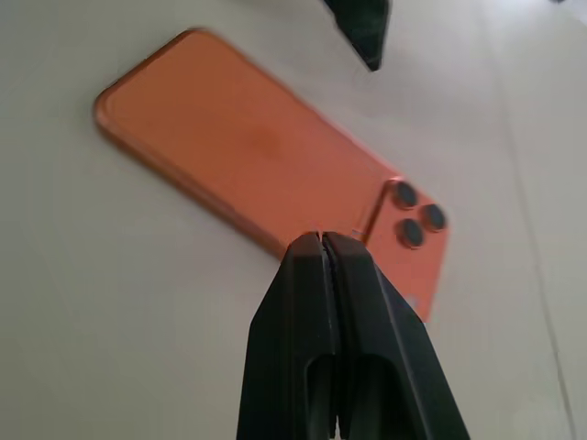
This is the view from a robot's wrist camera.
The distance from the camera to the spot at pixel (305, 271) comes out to 7.2 cm.
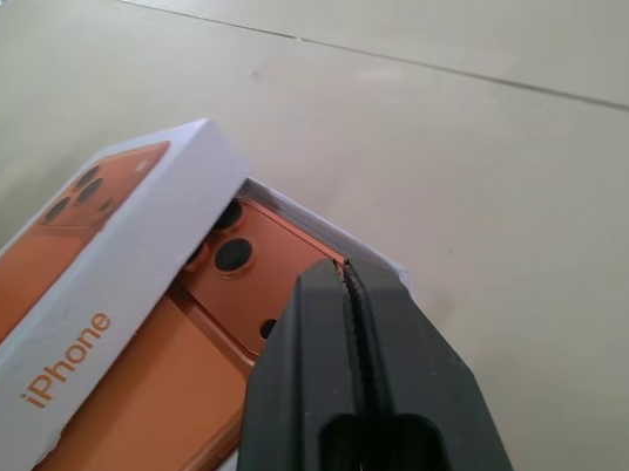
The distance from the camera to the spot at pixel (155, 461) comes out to 11.0 cm.
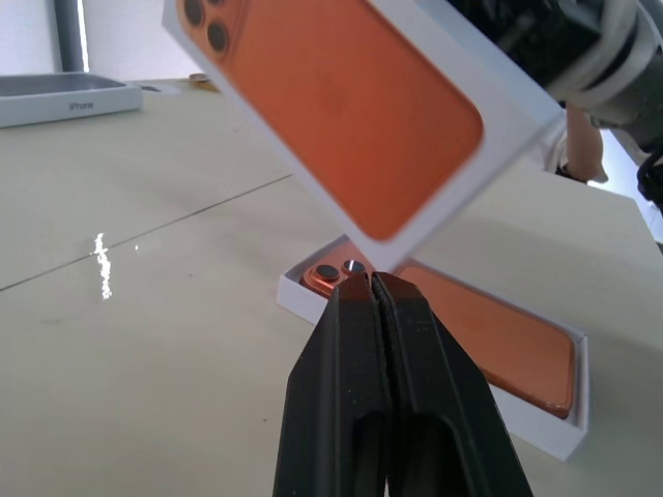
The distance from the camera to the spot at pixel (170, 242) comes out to 28.8 cm.
